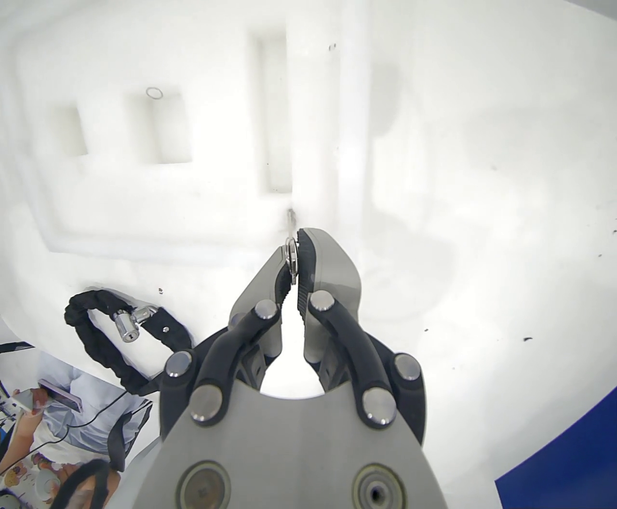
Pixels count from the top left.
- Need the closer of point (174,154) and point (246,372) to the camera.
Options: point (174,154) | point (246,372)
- point (246,372)
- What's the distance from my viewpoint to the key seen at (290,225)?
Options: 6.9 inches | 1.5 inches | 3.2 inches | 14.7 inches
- 6.9 inches
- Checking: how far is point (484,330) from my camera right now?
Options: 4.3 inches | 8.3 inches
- 8.3 inches
